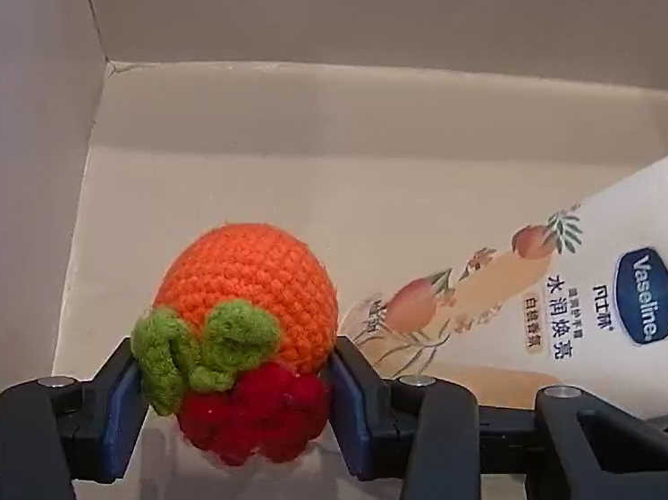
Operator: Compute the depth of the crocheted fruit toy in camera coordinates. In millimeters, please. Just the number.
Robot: 123
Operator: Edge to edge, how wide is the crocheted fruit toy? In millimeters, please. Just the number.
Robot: 39
